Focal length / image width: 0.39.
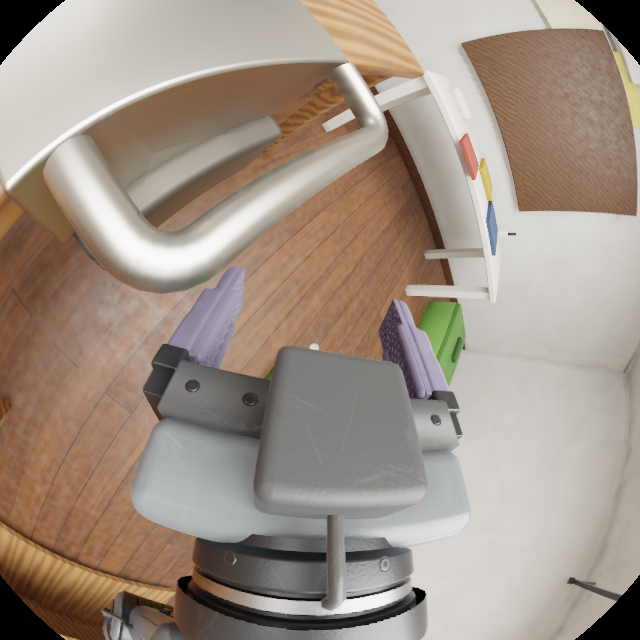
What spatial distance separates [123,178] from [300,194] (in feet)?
0.219

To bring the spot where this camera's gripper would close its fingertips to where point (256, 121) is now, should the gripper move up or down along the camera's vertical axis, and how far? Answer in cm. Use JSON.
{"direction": "up", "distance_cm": 9.4}

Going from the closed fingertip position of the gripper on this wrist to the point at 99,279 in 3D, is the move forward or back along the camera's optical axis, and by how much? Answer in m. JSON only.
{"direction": "forward", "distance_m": 0.428}

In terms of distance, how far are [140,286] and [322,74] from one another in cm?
11.6

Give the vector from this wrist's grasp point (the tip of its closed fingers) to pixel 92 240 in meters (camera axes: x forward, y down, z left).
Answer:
(-0.131, -0.001, 0.035)

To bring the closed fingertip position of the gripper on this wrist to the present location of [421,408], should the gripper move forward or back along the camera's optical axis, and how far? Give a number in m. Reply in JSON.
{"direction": "back", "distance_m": 0.082}

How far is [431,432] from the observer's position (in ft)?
0.225

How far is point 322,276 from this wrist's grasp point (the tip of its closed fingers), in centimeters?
112.7

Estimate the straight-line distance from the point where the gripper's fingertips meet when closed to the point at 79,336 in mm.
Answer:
896

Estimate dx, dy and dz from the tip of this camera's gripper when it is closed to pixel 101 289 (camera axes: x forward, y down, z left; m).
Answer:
(0.437, -0.090, 0.732)

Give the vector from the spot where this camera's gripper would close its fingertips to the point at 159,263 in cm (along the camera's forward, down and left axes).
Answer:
(-12.4, 0.3, 2.4)

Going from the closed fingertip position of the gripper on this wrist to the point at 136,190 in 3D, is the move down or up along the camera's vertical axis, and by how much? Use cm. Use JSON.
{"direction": "up", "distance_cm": 3.9}

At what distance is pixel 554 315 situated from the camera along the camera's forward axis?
5.954 feet

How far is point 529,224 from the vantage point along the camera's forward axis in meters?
1.466

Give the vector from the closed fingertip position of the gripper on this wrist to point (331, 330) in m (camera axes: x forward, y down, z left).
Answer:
(1.186, 0.069, -0.065)

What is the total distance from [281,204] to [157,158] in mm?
65

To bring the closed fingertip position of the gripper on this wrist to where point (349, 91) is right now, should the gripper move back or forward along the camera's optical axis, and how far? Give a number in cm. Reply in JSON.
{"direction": "back", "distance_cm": 9.1}

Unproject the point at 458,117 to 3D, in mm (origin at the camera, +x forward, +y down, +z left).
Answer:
(848, -1078, -737)

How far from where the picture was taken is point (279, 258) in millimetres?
1079

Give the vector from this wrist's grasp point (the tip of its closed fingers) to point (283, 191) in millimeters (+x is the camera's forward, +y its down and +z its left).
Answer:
(-109, -16, 6)
